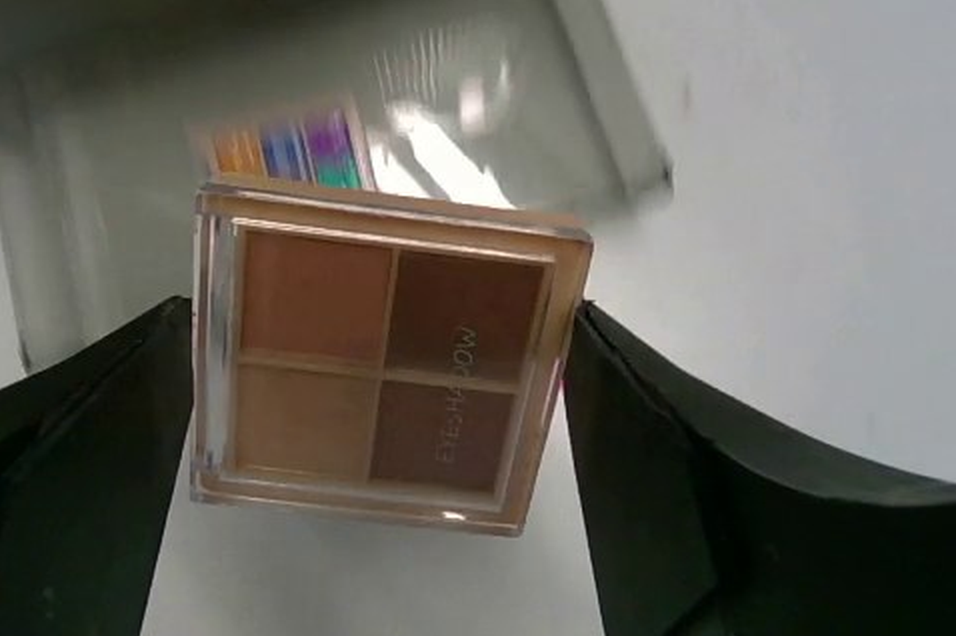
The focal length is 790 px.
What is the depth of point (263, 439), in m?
0.145
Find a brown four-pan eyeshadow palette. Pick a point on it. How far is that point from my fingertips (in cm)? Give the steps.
Where the fingertips would meet: pixel (381, 319), depth ~ 14.9 cm
Brown four-pan eyeshadow palette: pixel (385, 361), depth ~ 13.9 cm
Ahead = object depth - fingertip depth = 13.9 - 14.9 = -1.0 cm
Right of the fingertips ~ 0.1 cm
Down from the fingertips ~ 0.6 cm
Distance = sqrt(ahead**2 + right**2 + down**2) = sqrt((-1.0)**2 + 0.1**2 + 0.6**2) = 1.2 cm
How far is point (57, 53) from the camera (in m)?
0.342
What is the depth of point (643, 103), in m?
0.324
